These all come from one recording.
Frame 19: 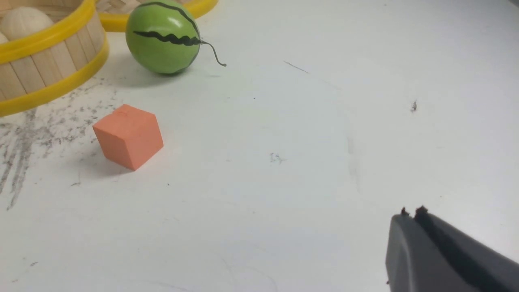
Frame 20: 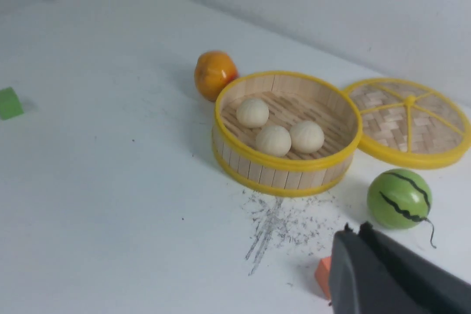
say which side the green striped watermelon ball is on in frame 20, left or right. Right.
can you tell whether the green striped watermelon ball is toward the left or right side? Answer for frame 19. Left.
